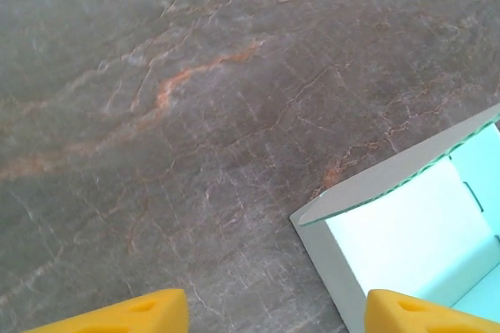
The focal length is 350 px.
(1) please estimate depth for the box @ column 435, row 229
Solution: around 23.8 centimetres
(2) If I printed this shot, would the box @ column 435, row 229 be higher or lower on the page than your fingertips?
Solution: higher
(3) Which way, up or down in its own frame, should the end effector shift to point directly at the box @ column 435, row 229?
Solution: down
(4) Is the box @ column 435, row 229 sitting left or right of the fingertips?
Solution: right
